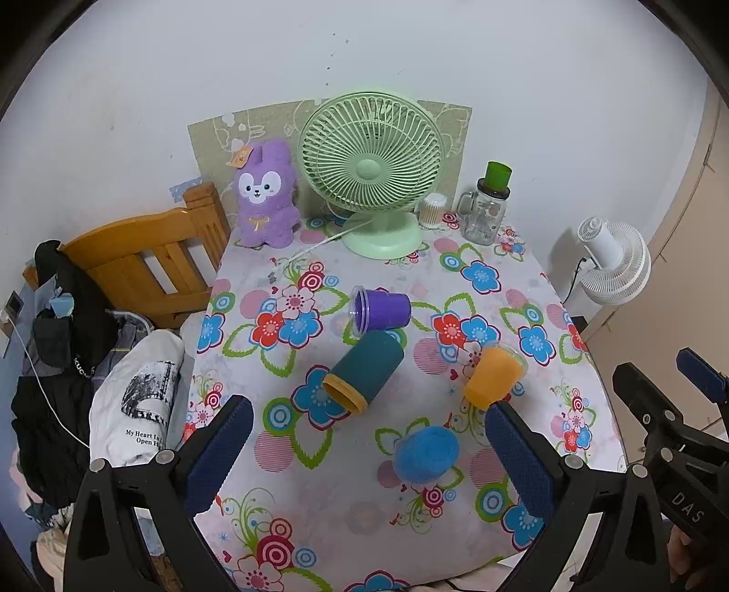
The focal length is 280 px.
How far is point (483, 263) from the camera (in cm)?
54.6
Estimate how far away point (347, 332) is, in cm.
44.3
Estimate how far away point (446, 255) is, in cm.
55.5
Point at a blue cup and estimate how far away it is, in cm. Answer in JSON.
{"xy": [426, 452], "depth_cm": 25.6}
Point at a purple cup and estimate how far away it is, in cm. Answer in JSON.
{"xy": [381, 308], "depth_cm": 39.5}
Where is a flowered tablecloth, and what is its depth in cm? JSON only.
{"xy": [319, 501], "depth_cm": 29.2}
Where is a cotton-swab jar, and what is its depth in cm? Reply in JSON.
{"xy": [433, 211], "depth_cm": 57.1}
